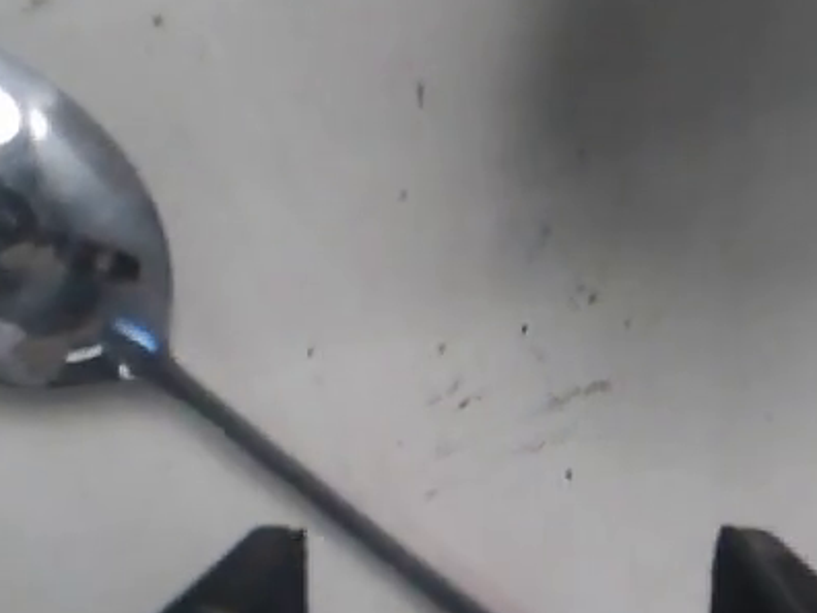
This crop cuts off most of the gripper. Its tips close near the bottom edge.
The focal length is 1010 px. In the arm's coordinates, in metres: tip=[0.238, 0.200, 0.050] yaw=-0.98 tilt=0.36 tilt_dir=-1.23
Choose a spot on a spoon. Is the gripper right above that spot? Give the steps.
Spoon: at (17, 271)
Going straight down, the gripper lands at: (384, 366)
Gap right in the picture ~ -0.052 m
Gap up in the picture ~ 0.025 m
Picture right, in the arm's axes = (cos(yaw), sin(yaw)) = (cos(-0.98), sin(-0.98)) = (0.557, -0.830)
Picture up, in the arm's axes = (-sin(yaw), cos(yaw)) = (0.830, 0.557)
Move = gap right * picture right + gap up * picture up = -0.052 * (0.557, -0.830) + 0.025 * (0.830, 0.557) = (-0.008, 0.057) m
New position = tip + move = (0.238, 0.200) + (-0.008, 0.057) = (0.230, 0.257) m
Distance to move = sqrt((-0.008)**2 + 0.057**2) = 0.058 m
Lined up (within 0.02 m)? 0.058 >= 0.02, so no
